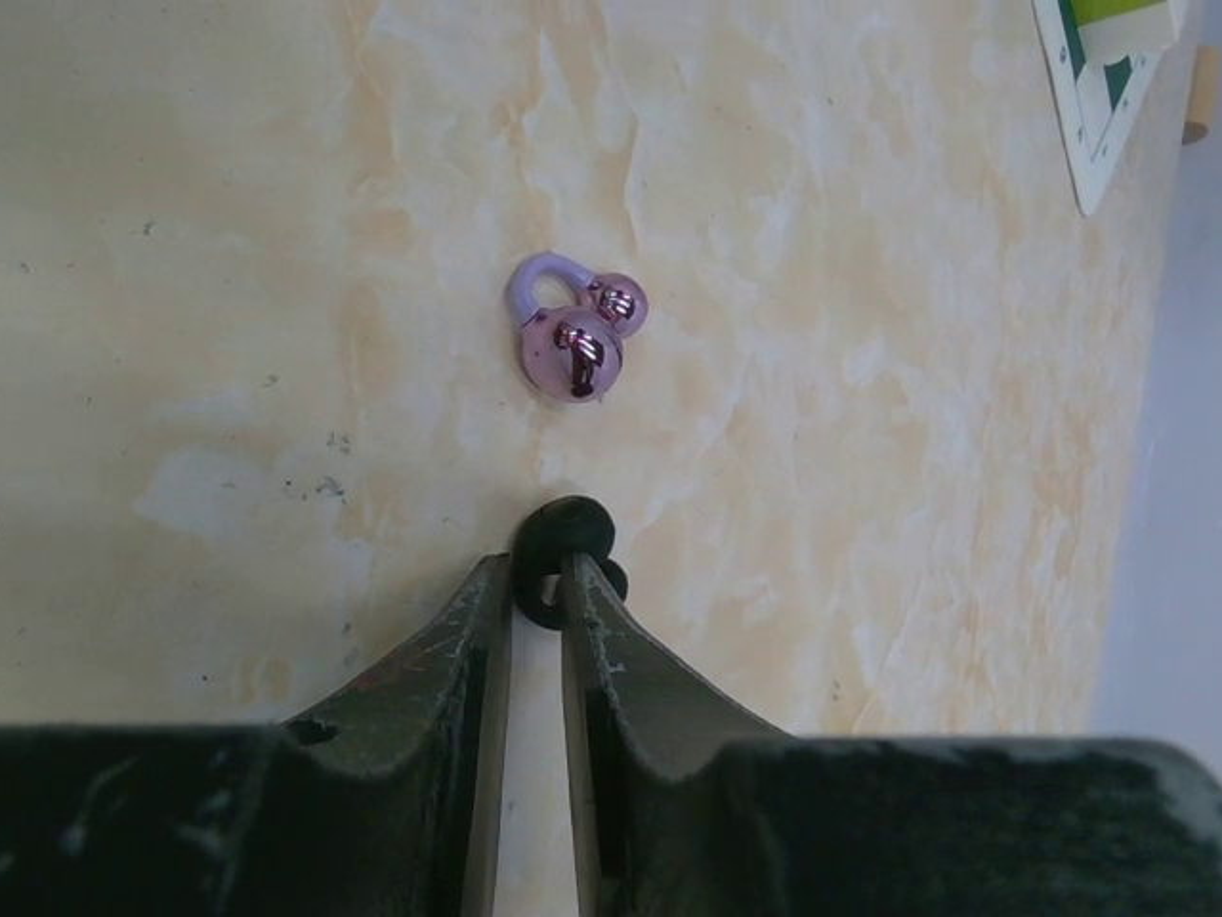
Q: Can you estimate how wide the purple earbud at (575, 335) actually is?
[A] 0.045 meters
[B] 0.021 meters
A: B
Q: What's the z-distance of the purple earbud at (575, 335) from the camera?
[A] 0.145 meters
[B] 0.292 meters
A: A
